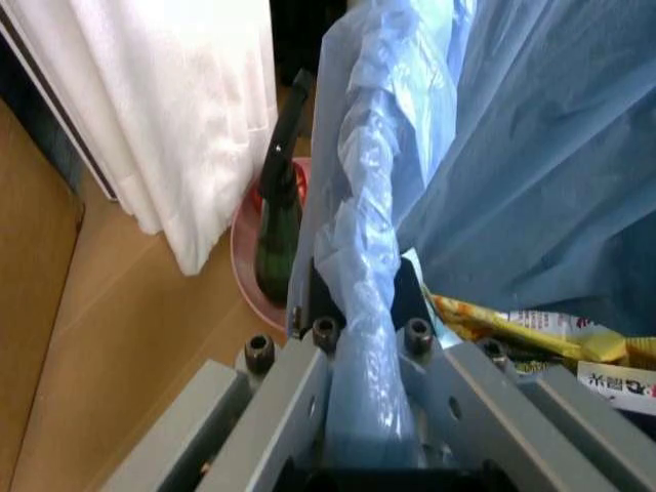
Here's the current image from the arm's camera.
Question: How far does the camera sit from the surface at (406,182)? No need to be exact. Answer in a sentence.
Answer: The estimated depth of the surface at (406,182) from the camera is 0.12 m.

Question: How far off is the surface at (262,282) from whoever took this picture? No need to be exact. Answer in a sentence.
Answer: The estimated depth of the surface at (262,282) from the camera is 0.41 m.

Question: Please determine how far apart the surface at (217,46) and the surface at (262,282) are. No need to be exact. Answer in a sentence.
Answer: Between the surface at (217,46) and the surface at (262,282), the distance is 0.20 m.

